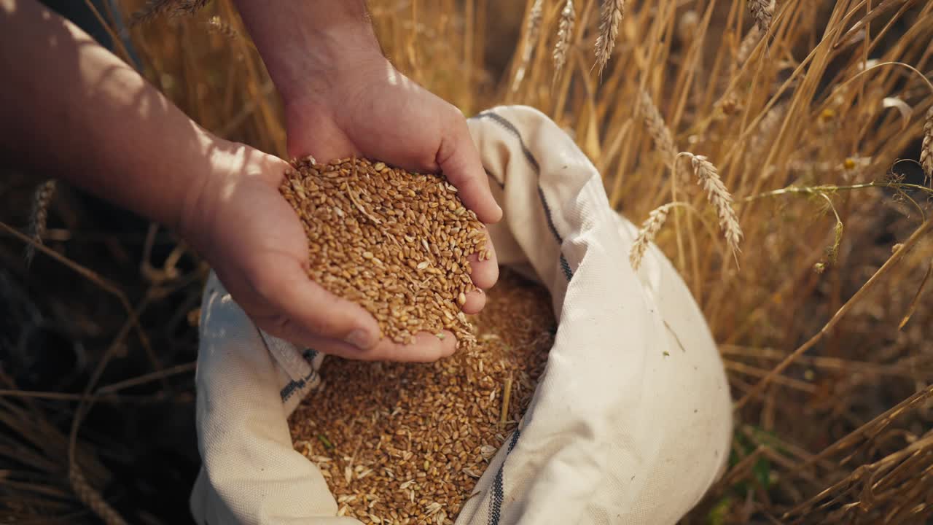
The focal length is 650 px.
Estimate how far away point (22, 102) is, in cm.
33.1
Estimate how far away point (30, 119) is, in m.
0.334
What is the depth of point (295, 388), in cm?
44.5
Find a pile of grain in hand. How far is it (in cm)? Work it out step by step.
Location: (388, 243)
Edge pixels: (293, 162), (474, 340)
Apparent size = sqrt((474 - 293)^2 + (340 - 162)^2) = 254 px
True size: about 16.1 cm
Distance from the camera = focal length * true size / apparent size = 650 * 16.1 / 254 = 41.2 cm
